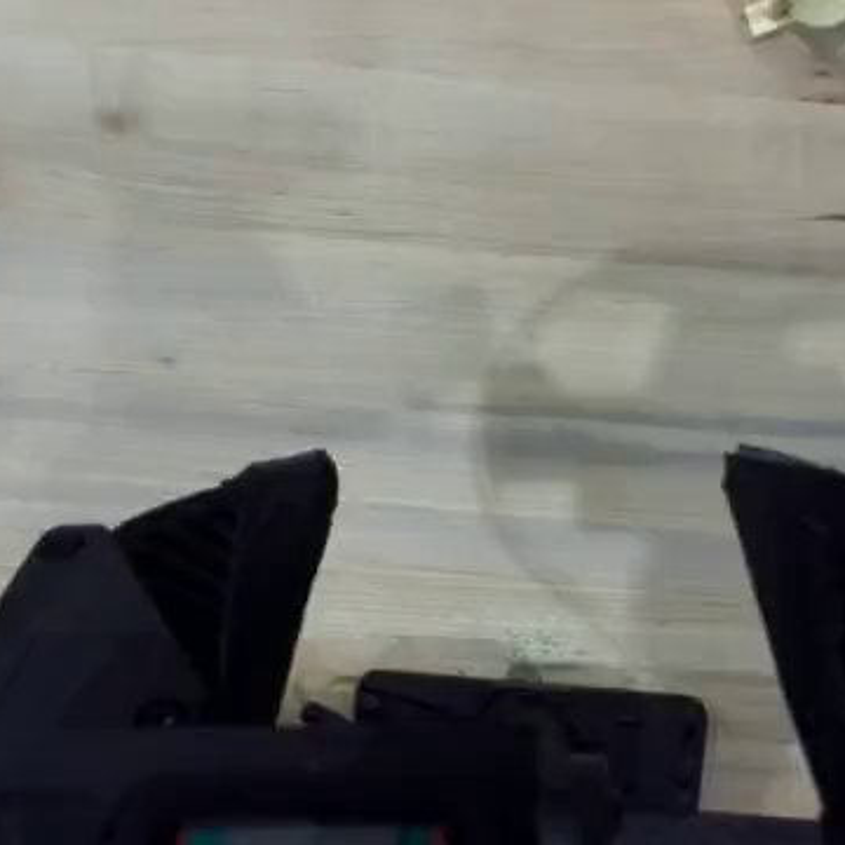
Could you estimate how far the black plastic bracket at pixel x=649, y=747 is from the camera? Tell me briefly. About 48.7 cm.
